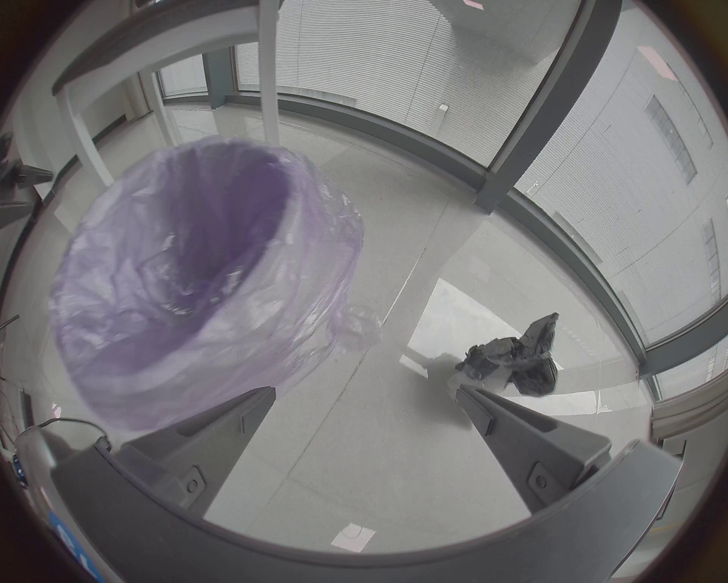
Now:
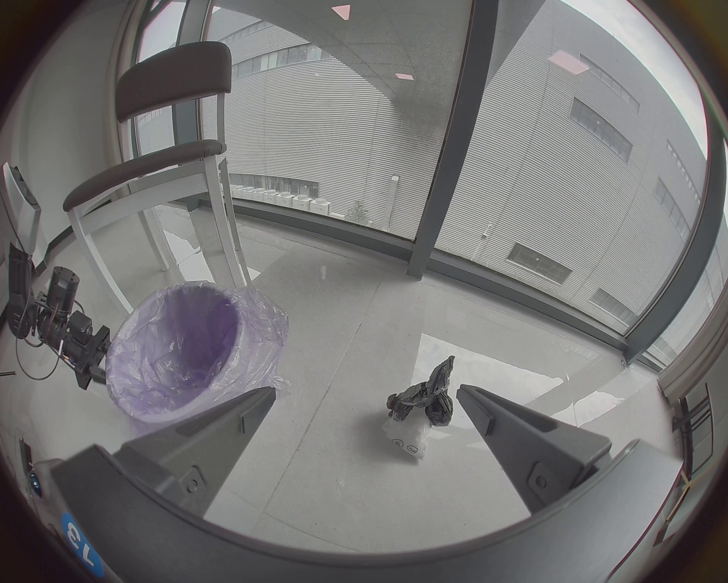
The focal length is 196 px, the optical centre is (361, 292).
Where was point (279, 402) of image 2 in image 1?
[323, 334]
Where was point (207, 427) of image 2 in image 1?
on the gripper
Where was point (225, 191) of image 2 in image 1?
[267, 64]
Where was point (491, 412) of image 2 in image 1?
on the gripper
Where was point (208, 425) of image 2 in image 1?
on the gripper
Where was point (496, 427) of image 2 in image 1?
on the gripper
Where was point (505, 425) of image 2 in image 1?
on the gripper
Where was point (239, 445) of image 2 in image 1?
on the gripper
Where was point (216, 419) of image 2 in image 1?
on the gripper
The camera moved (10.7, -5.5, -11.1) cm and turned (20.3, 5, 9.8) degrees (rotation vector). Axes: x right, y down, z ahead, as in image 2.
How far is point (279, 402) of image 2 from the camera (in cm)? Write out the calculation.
Match in image 1: (323, 334)
Lens distortion: too large to triangulate
Depth by eye ~ 38.1 cm
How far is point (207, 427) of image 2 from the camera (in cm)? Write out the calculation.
Match in image 1: it moves with the camera, so can't triangulate
Depth by eye ~ 4.6 cm
